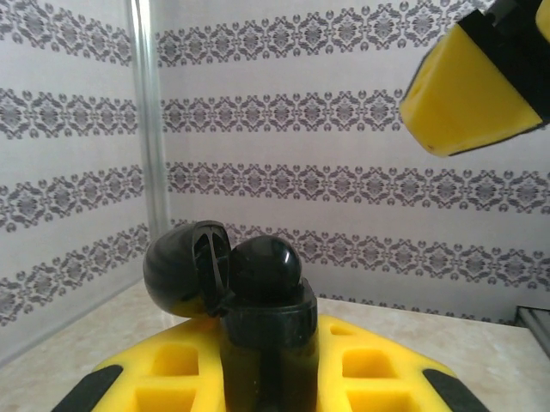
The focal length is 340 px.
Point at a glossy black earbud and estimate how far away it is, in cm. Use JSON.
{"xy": [264, 263], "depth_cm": 7.0}
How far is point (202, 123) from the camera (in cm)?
70.7
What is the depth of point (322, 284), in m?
0.70
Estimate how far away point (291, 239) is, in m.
0.70
